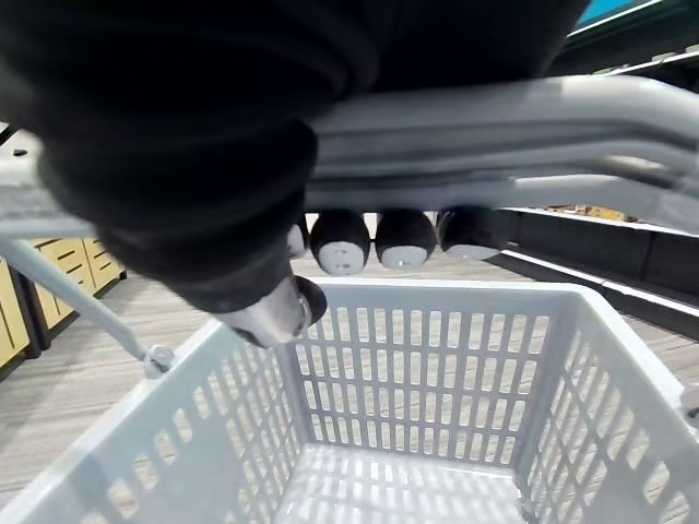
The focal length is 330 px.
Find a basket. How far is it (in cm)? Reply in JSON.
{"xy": [435, 401], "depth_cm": 30.2}
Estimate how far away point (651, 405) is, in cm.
14.1
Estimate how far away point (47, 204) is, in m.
0.066
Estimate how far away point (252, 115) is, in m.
0.047
